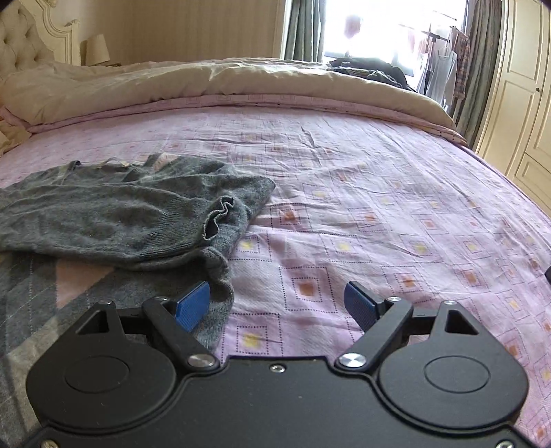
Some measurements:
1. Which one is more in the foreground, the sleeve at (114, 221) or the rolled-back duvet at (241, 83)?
The sleeve.
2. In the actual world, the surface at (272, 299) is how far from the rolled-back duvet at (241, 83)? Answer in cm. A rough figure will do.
Approx. 60 centimeters.
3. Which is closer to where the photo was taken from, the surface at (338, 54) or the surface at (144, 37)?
The surface at (144, 37).
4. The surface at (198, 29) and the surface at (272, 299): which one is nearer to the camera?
The surface at (272, 299).
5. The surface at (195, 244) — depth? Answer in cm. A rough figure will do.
Approx. 17 centimeters.
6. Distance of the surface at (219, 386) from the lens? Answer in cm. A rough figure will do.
Approx. 5 centimeters.
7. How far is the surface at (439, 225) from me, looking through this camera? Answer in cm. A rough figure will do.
Approx. 25 centimeters.
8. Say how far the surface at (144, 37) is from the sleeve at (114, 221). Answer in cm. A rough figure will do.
Approx. 247 centimeters.
